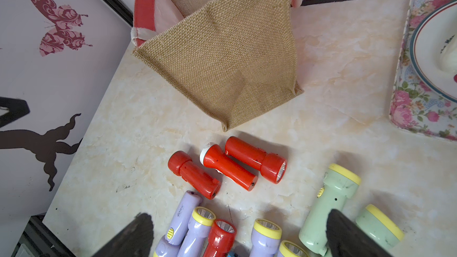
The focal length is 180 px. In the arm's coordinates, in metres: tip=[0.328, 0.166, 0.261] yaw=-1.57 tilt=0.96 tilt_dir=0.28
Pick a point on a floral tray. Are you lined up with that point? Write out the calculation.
Floral tray: pixel (423, 114)
Going straight down, the gripper lands at: (293, 215)
Error right in the image ≈ 0.220 m
Error up in the image ≈ 0.138 m
Image right, in the arm's axes = (cos(yaw), sin(yaw)) = (cos(-1.57), sin(-1.57)) = (0.001, -1.000)
Image up, in the arm's axes = (-sin(yaw), cos(yaw)) = (1.000, 0.001)
Move = error right · image right + error up · image up = 0.220 · (0.001, -1.000) + 0.138 · (1.000, 0.001) = (0.138, -0.220) m
New position = tip + move = (0.328, 0.166) + (0.138, -0.220) = (0.466, -0.054) m
Length of the move = √(0.138² + (-0.220)²) = 0.260 m
Lined up (within 0.02 m)? 0.260 ≥ 0.02, so no
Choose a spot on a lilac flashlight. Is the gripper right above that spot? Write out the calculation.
Lilac flashlight: pixel (168, 245)
Going straight down, the gripper lands at: (293, 215)
Error right in the image ≈ -0.229 m
Error up in the image ≈ -0.049 m
Image right, in the arm's axes = (cos(yaw), sin(yaw)) = (cos(-1.57), sin(-1.57)) = (0.001, -1.000)
Image up, in the arm's axes = (-sin(yaw), cos(yaw)) = (1.000, 0.001)
Move = error right · image right + error up · image up = -0.229 · (0.001, -1.000) + (-0.049) · (1.000, 0.001) = (-0.049, 0.229) m
New position = tip + move = (0.328, 0.166) + (-0.049, 0.229) = (0.279, 0.395) m
Length of the move = √((-0.049)² + 0.229²) = 0.234 m
Lined up (within 0.02 m)? 0.234 ≥ 0.02, so no
